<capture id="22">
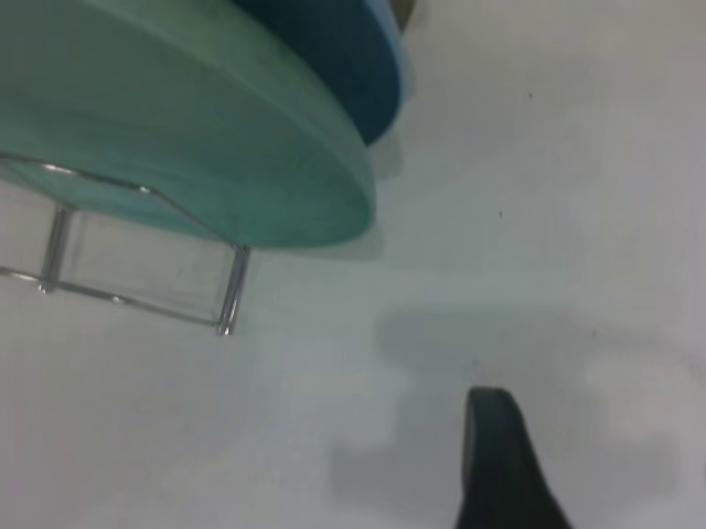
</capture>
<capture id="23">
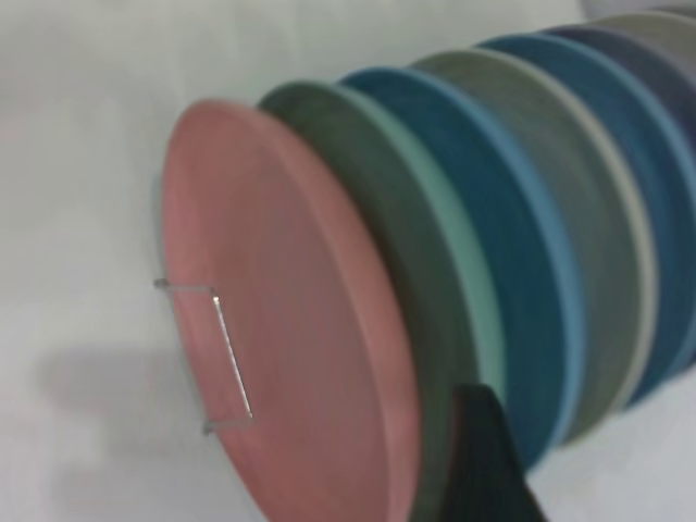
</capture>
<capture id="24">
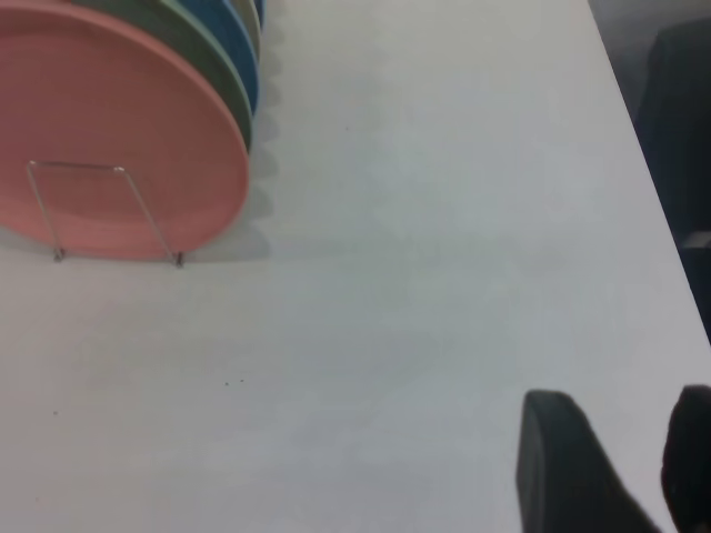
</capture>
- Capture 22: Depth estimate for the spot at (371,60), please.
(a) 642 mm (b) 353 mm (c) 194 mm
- c
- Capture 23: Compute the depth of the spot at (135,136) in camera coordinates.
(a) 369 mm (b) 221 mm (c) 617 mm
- a
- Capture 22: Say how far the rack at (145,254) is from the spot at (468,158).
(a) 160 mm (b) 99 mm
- a
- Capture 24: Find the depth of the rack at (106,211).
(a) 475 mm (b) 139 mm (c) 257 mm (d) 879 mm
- a
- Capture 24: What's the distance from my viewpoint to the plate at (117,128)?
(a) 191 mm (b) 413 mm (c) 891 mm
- b
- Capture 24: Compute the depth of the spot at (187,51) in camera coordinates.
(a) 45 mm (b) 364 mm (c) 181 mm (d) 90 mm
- b
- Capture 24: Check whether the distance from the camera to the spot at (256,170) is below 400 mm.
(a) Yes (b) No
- b
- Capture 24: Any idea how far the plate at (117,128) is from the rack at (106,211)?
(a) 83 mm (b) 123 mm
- a
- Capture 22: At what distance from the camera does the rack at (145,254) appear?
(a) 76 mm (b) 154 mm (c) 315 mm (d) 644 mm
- c
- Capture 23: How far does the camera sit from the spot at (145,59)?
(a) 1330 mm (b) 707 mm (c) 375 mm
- c
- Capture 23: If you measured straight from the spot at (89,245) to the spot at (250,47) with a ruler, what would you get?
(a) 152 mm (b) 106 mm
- a
